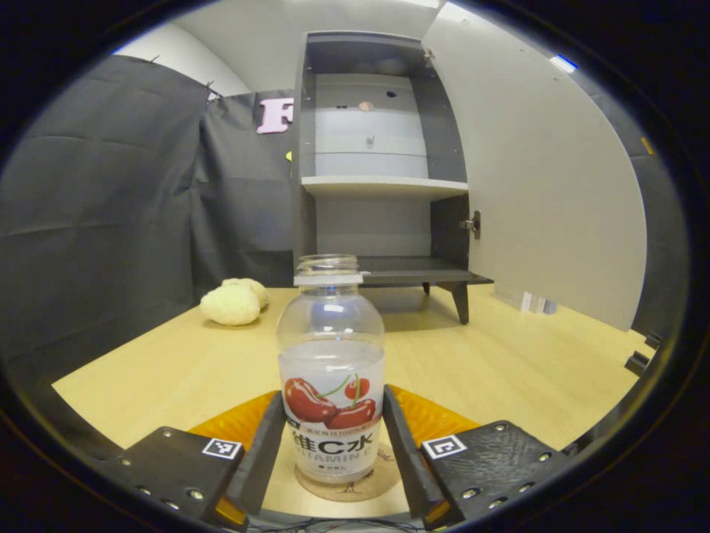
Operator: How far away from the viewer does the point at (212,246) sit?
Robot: 104.5 centimetres from the camera.
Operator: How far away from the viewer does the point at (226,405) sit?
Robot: 23.6 centimetres from the camera.
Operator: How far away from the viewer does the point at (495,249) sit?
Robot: 40.0 centimetres from the camera.
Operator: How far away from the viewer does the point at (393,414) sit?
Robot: 10.4 centimetres from the camera.
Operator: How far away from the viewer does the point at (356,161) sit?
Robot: 71.2 centimetres from the camera.
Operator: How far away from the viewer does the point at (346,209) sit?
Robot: 71.8 centimetres from the camera.
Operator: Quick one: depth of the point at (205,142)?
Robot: The point at (205,142) sits about 97.2 centimetres away.
